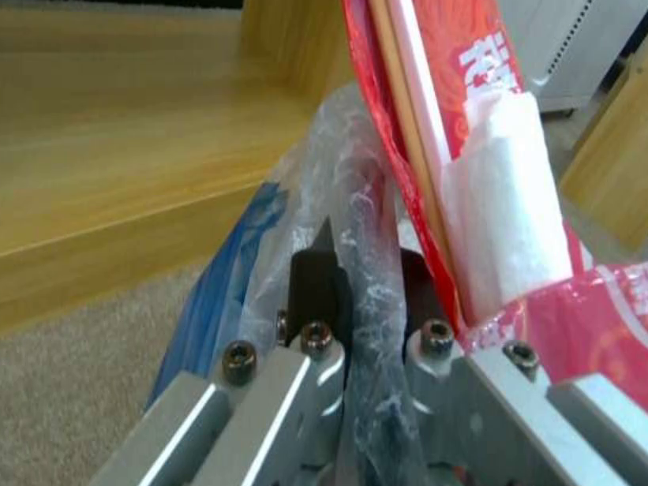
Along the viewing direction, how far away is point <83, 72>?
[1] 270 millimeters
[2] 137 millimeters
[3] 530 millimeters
[3]
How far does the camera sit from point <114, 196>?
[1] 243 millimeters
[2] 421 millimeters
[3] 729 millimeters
[2]
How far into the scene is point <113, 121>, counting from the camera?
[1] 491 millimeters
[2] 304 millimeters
[1]
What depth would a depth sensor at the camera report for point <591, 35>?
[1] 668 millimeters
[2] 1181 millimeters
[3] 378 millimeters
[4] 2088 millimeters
[2]
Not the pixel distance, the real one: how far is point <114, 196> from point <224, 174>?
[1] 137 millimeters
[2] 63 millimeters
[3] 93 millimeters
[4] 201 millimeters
[1]
